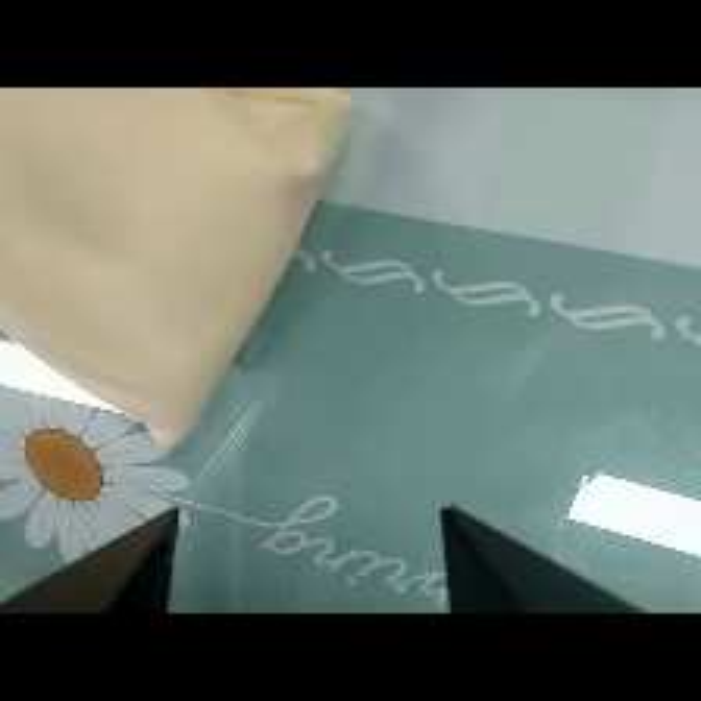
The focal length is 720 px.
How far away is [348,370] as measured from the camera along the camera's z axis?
0.25m

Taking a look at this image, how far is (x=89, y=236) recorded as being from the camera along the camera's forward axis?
24.0 cm

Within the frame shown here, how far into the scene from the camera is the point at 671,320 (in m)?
0.21

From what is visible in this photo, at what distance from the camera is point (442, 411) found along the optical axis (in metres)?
0.24

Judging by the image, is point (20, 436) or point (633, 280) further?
point (20, 436)

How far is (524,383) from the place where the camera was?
0.23 metres

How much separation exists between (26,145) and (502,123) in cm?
14.7

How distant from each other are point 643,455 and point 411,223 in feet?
0.34

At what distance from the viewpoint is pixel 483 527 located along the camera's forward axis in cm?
18.1

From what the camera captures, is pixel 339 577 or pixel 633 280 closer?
pixel 633 280

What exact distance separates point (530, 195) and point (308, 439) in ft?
0.39

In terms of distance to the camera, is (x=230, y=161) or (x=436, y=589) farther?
(x=436, y=589)

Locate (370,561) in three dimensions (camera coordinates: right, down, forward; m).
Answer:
(0.027, 0.069, 0.290)

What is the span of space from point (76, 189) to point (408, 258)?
0.11m

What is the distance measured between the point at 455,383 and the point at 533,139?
80 mm

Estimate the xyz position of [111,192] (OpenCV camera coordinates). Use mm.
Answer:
(-62, -64, 230)

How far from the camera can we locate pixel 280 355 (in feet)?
0.84

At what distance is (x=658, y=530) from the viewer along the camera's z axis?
0.24 m

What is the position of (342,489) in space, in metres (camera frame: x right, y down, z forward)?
(0.015, 0.038, 0.276)

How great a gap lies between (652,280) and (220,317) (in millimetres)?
130

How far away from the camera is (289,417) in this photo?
26.7 cm
